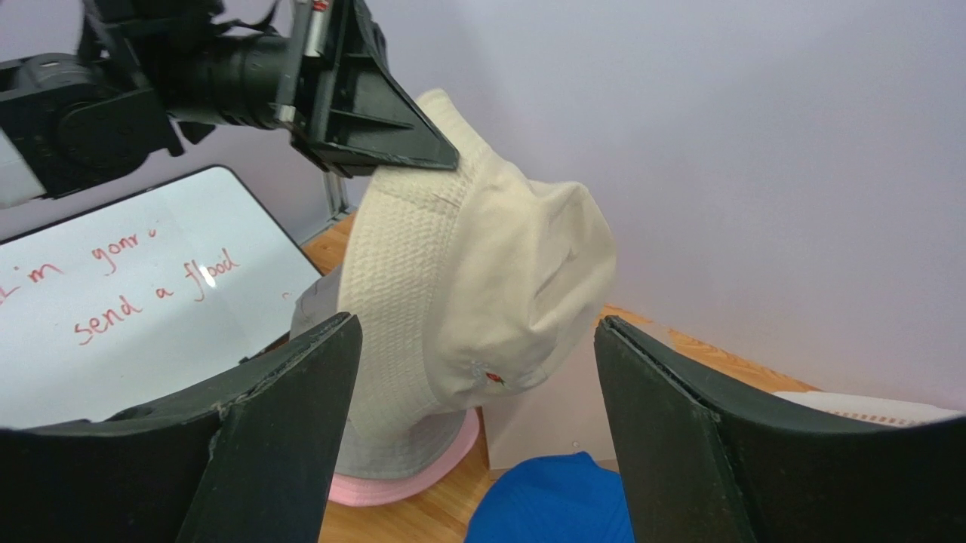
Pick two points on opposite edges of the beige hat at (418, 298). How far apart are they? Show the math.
Actual size ≈ 15.0 cm
Opposite edges: (346, 257), (549, 375)
Size in pixels = sqrt((549 - 346)^2 + (375 - 257)^2) = 235 px
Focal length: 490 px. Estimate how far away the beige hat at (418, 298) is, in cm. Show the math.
Depth = focal length * actual size / size in pixels = 490 * 15.0 / 235 = 31.3 cm
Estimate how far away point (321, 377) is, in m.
0.12
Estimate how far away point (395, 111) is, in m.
0.30
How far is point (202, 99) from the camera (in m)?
0.30
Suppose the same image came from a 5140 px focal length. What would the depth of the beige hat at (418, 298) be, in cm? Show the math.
Depth = focal length * actual size / size in pixels = 5140 * 15.0 / 235 = 328.1 cm
